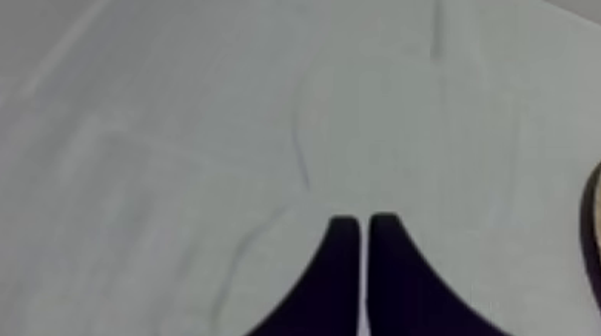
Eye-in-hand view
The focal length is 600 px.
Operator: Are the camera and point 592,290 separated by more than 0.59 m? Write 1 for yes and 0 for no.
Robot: 0
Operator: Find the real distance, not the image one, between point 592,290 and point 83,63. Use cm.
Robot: ~39.3 cm
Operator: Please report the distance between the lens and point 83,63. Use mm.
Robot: 415 mm or so.
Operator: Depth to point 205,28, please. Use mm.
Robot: 466 mm.
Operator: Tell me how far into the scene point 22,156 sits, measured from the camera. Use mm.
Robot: Roughly 352 mm.
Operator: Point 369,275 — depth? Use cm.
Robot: I'd say 10.9 cm.
